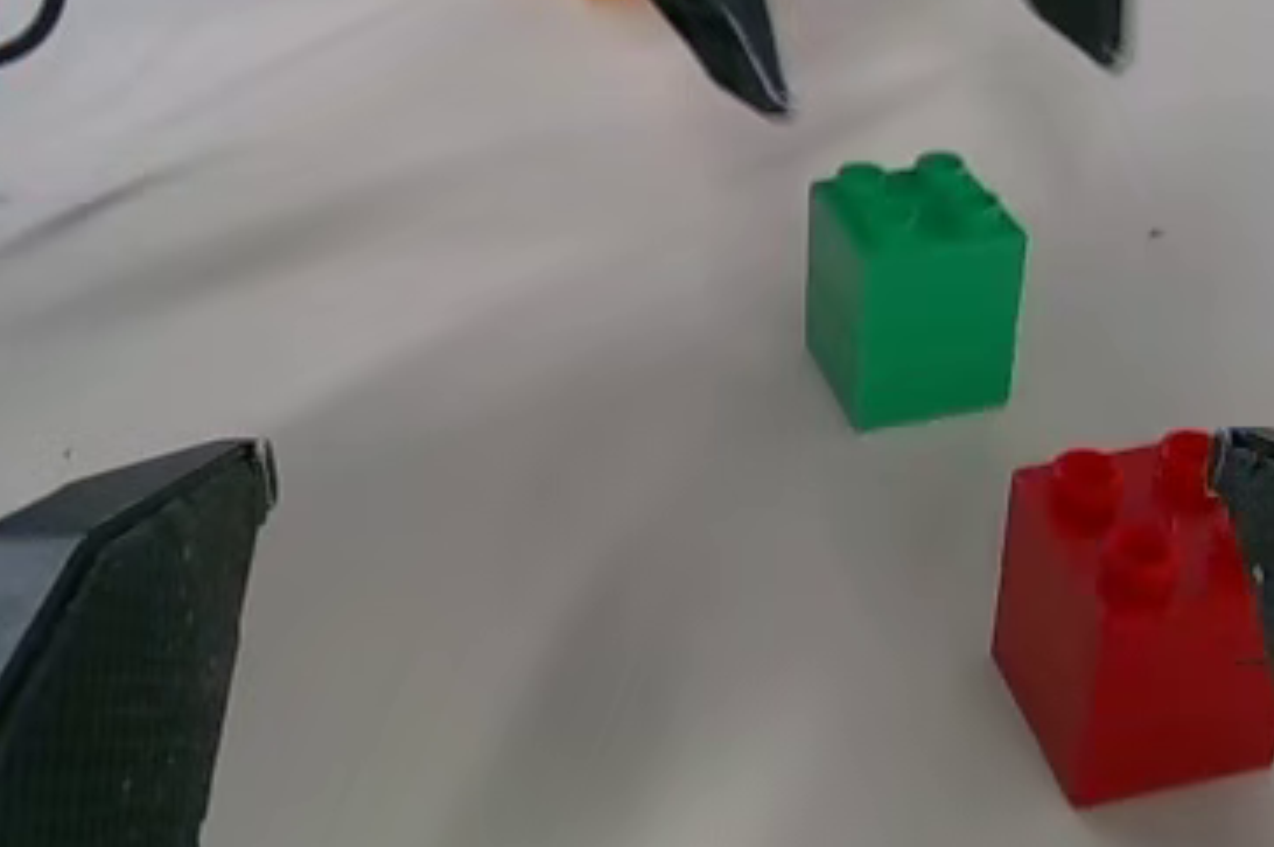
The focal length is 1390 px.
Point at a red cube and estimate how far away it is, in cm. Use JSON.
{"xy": [1128, 642], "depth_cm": 16.7}
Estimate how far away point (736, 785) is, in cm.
19.5
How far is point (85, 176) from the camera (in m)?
0.358
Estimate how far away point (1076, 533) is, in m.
0.178
